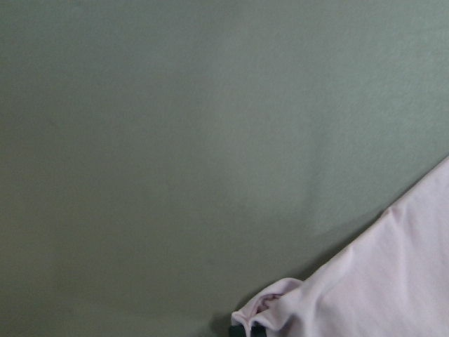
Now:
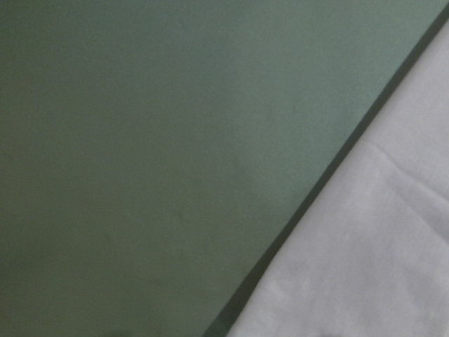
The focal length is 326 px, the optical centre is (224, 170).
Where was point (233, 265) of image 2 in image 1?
out of view
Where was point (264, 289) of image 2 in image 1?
out of view
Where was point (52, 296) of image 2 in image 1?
out of view
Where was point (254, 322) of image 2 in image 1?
out of view
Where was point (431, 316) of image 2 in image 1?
out of view
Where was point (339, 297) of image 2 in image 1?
out of view
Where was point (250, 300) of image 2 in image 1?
out of view
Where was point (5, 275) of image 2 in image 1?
out of view
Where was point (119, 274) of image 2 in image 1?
out of view
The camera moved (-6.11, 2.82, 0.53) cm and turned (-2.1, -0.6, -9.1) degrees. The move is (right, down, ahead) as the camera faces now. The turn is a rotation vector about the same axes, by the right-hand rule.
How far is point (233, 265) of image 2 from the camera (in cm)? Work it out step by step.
Match in image 1: out of view, so can't triangulate
Estimated depth ≈ 16.1 cm
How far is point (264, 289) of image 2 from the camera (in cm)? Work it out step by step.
Match in image 1: out of view, so can't triangulate
Estimated depth ≈ 16.0 cm
